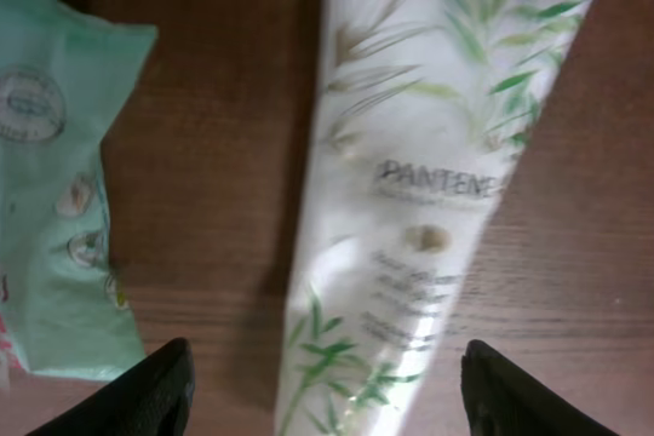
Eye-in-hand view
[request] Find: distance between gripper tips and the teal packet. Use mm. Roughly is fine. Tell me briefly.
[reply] I'd put it at 88 mm.
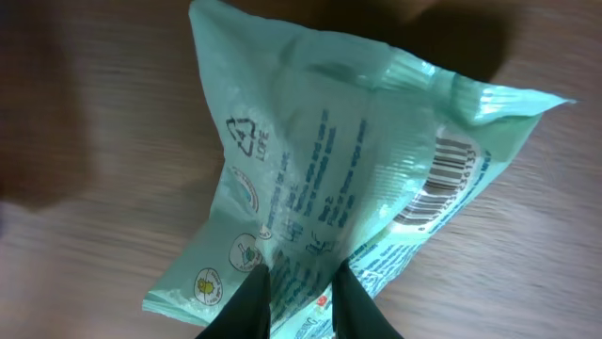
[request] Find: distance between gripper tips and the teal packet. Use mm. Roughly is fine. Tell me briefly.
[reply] I'd put it at 51 mm.
